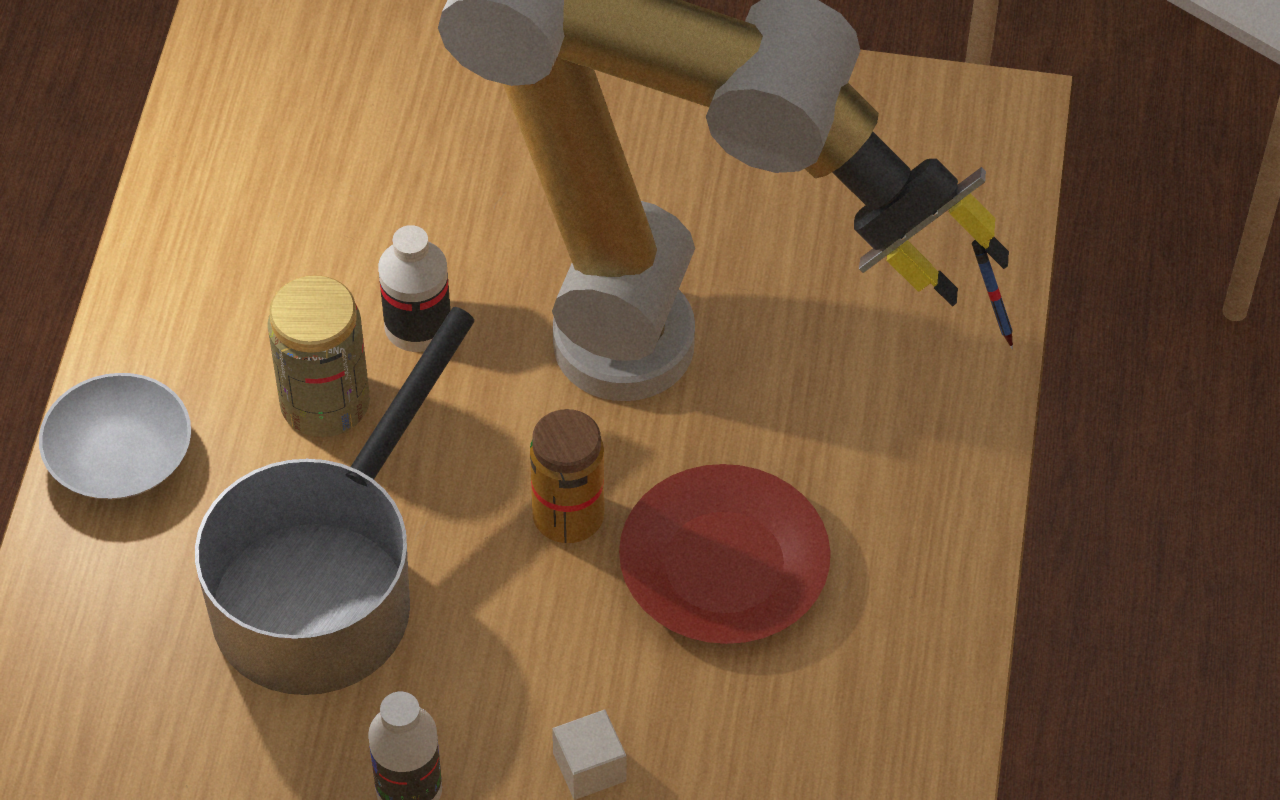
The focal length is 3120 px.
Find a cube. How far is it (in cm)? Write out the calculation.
Position in the image: (589, 754)
Edge pixels: (559, 765), (620, 743)
Apparent size = sqrt((620 - 559)**2 + (765 - 743)**2) = 65 px
Actual size ~ 5.2 cm
Depth = focal length * actual size / apparent size = 3120 * 5.2 / 65 = 249.6 cm
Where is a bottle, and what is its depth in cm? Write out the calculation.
Position in the image: (413, 289)
Edge pixels: (381, 291), (448, 285)
Apparent size = sqrt((448 - 381)**2 + (291 - 285)**2) = 67 px
Actual size ~ 5.7 cm
Depth = focal length * actual size / apparent size = 3120 * 5.7 / 67 = 265.4 cm
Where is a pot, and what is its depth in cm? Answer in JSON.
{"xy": [317, 555], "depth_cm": 260.8}
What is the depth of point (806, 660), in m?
2.558
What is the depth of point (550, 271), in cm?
278.4
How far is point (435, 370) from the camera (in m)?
2.586
